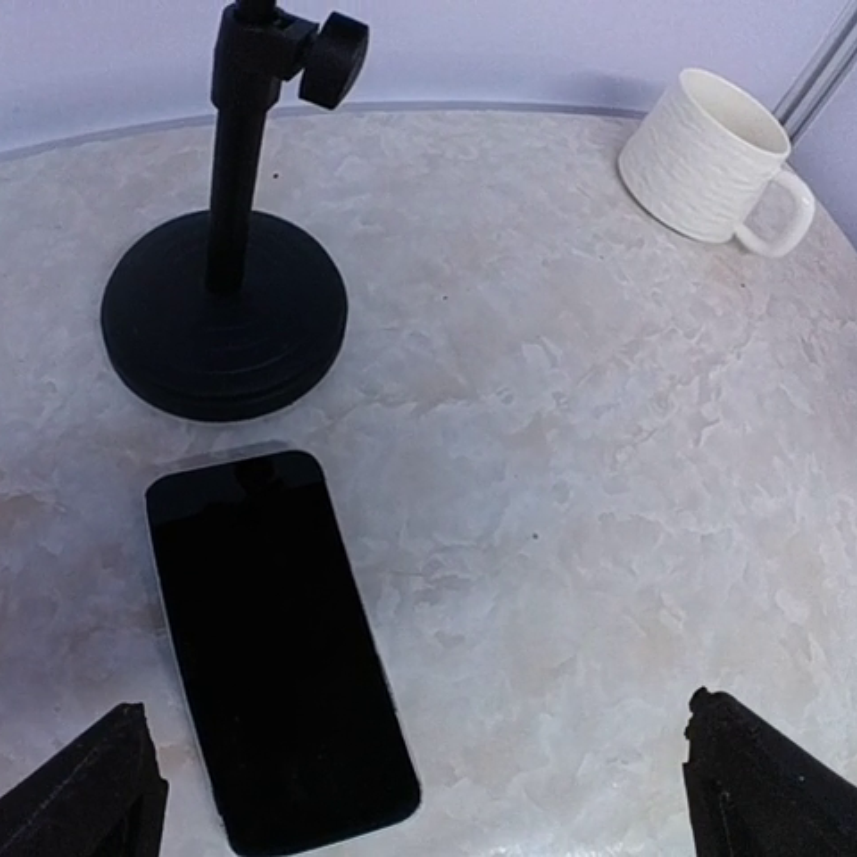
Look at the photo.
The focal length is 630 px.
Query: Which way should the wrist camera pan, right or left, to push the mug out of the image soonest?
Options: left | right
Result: left
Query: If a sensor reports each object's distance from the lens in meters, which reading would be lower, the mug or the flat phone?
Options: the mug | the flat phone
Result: the flat phone
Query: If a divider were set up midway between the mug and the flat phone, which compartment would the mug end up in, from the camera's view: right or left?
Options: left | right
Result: right
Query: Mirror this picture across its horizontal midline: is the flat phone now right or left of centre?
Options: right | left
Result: left
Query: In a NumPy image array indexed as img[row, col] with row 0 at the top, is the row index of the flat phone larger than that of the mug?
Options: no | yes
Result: yes
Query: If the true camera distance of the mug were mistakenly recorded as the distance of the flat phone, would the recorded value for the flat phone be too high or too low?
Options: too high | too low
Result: too high
